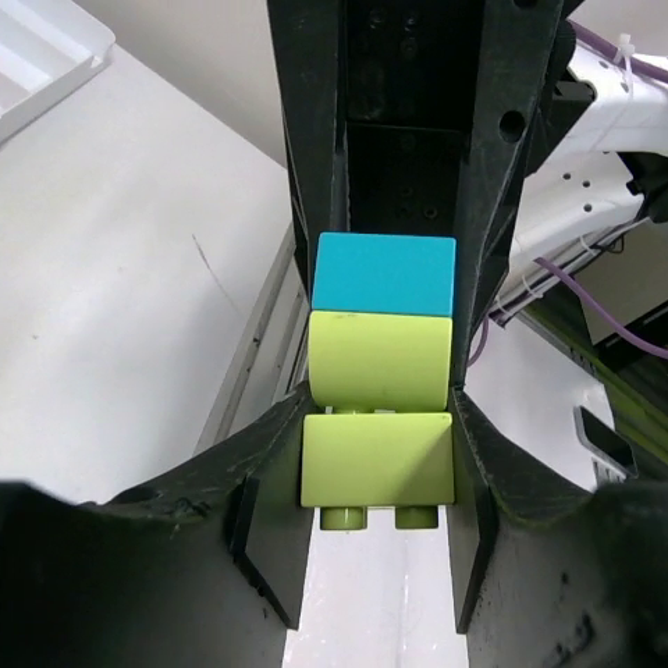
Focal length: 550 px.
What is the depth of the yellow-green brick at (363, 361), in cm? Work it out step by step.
True span ≈ 3.2 cm
Edges: (310, 358), (449, 366)
Span in the image = sqrt((449 - 310)^2 + (366 - 358)^2) = 139 px
Distance from the camera = focal length * true span / span in the image = 550 * 3.2 / 139 = 12.7 cm
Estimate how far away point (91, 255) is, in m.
0.453
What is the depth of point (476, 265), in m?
0.155
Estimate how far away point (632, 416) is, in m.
3.462
